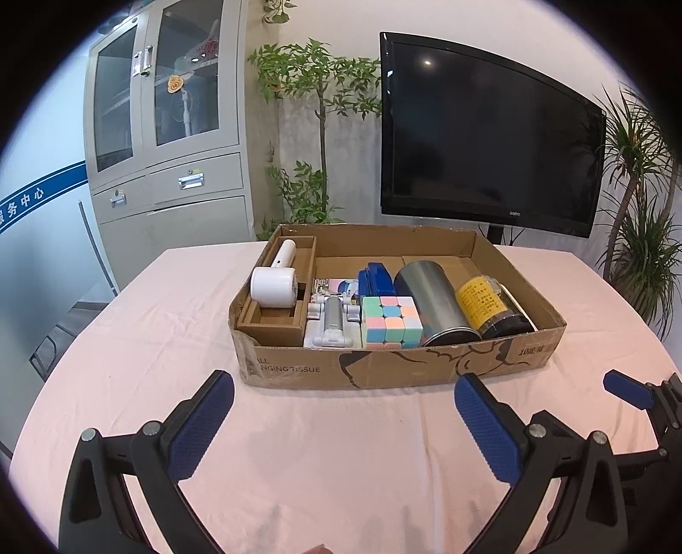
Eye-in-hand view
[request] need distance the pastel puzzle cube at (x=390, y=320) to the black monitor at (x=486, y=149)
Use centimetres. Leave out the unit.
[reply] 83.5
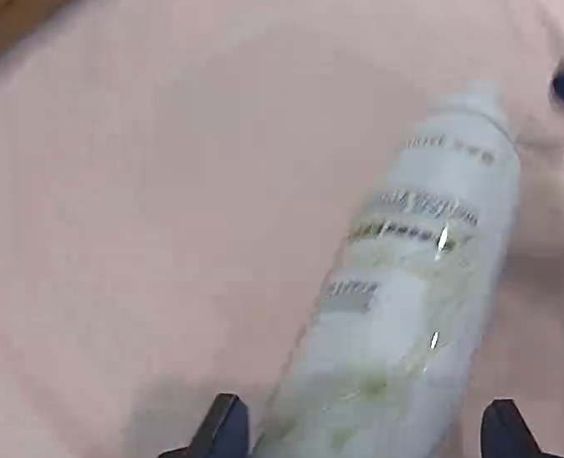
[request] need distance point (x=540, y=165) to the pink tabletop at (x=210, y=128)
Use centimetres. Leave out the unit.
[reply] 13.2
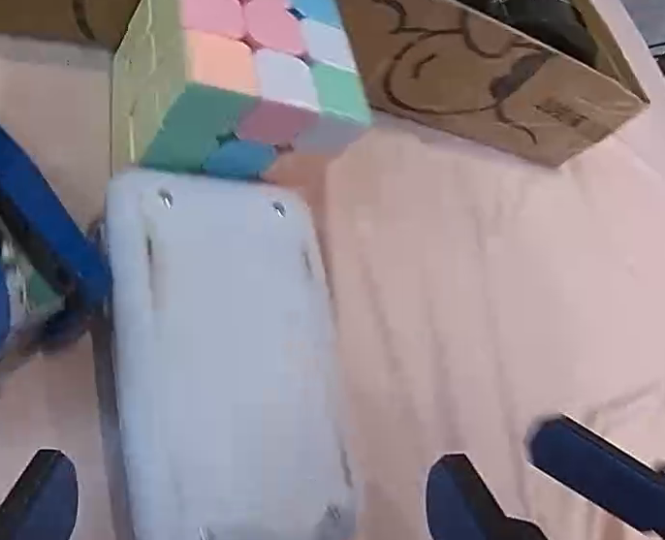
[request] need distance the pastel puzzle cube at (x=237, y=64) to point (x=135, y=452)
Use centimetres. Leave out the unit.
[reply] 9.9
